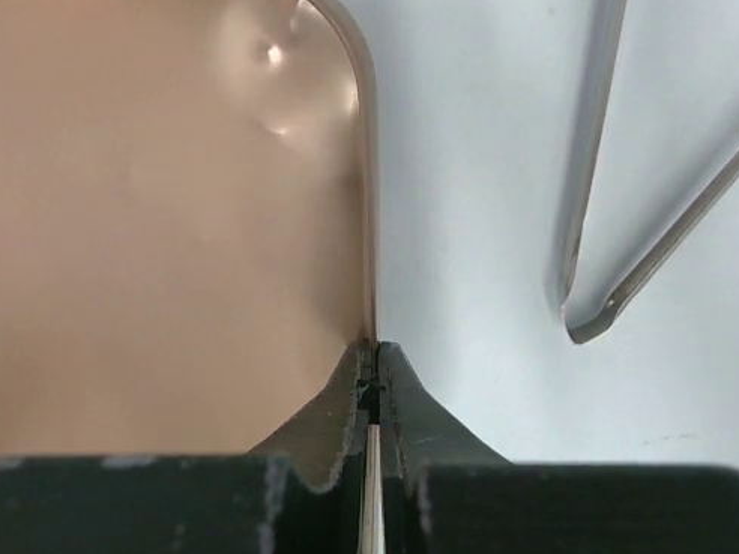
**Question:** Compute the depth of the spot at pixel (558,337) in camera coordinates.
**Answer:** 27.1 centimetres

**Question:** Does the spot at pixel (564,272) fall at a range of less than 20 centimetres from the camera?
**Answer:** No

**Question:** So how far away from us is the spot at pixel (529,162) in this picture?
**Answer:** 26.1 centimetres

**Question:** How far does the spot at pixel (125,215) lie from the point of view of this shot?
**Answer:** 17.2 centimetres

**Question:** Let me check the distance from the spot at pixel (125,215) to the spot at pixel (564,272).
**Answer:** 18.6 centimetres

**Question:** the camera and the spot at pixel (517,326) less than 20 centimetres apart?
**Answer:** No

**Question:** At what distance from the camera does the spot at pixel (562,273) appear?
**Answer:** 26.6 centimetres

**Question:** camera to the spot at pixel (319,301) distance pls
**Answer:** 16.5 centimetres

